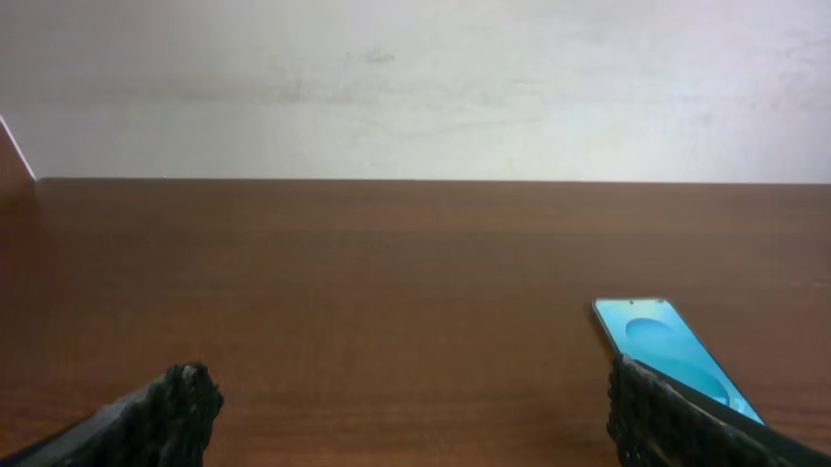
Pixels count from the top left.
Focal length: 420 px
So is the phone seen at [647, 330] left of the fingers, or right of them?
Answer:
Right, I think.
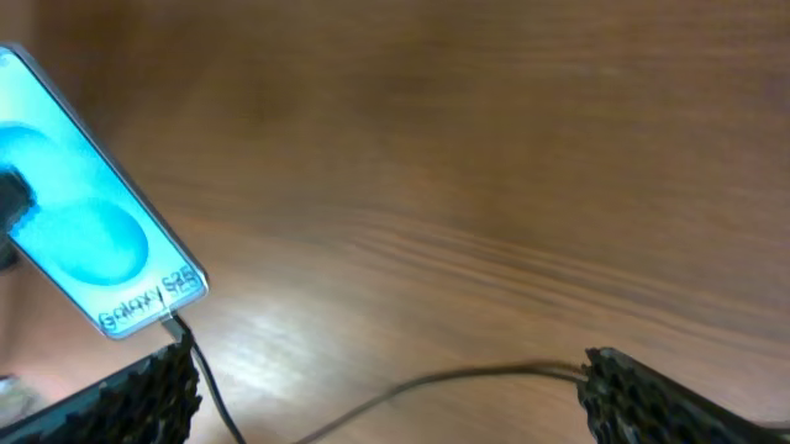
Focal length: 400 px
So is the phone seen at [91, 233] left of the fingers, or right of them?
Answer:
Left, I think.
